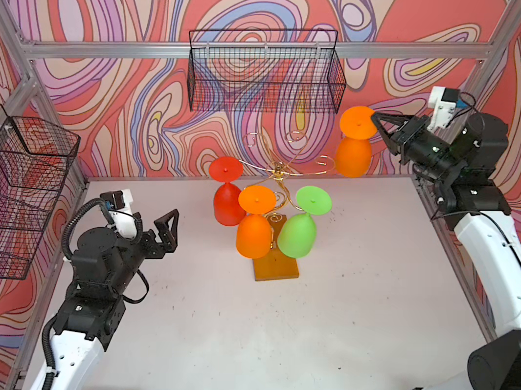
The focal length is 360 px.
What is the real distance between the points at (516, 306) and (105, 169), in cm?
117.0
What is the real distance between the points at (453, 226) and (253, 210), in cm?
34.3
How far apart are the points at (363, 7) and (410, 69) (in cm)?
23.4
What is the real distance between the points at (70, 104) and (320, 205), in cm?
79.3
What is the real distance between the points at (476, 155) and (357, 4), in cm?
55.3
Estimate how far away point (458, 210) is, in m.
0.553
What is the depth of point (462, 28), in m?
0.922
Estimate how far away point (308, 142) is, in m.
1.184
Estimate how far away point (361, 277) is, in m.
0.999
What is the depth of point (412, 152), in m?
0.646
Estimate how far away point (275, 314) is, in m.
0.922
